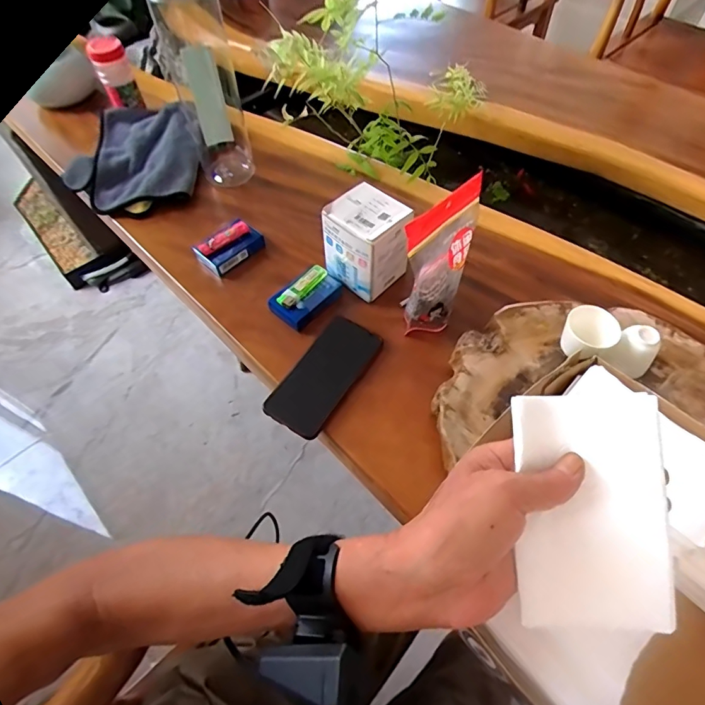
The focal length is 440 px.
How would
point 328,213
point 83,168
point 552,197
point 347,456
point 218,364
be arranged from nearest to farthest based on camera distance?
point 347,456, point 328,213, point 83,168, point 552,197, point 218,364

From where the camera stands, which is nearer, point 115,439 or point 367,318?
point 367,318

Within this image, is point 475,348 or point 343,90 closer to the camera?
point 475,348

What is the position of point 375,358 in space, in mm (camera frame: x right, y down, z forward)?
(29, 8, 563)

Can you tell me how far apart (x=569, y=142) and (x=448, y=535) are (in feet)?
2.727

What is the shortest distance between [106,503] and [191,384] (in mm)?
392

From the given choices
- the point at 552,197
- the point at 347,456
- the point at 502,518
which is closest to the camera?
the point at 502,518

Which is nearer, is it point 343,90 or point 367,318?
point 367,318

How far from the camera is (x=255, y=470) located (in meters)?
1.249

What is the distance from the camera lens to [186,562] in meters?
0.310

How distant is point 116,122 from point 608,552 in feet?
3.026

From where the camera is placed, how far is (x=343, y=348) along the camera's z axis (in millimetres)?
560

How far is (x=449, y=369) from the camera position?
554mm

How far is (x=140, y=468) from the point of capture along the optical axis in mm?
1228

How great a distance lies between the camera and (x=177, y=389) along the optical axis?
1358 millimetres

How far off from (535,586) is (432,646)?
22.04 inches

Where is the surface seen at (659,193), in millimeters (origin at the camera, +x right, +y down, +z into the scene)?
(545, -281, 785)

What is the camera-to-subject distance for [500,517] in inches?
9.69

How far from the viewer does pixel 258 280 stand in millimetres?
667

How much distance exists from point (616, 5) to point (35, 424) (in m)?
2.124

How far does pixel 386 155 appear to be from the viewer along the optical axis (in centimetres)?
76.2

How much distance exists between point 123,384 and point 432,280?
1.175 metres

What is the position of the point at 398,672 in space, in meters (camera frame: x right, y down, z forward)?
(0.071, 0.497, 0.687)
